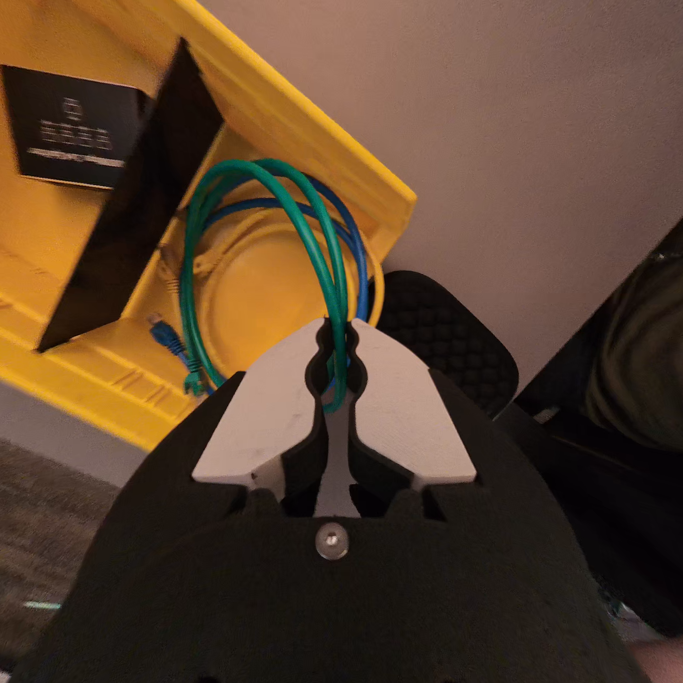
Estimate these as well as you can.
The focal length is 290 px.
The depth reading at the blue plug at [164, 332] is 22.9 cm.
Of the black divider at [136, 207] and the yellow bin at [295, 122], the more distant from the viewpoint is the black divider.
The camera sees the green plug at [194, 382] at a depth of 22.4 cm.
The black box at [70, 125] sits 18.7 cm from the camera.
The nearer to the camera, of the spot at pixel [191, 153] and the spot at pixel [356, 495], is the spot at pixel [191, 153].
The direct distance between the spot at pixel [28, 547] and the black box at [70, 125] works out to 193.5 cm.
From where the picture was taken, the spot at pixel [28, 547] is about 126.9 cm away.
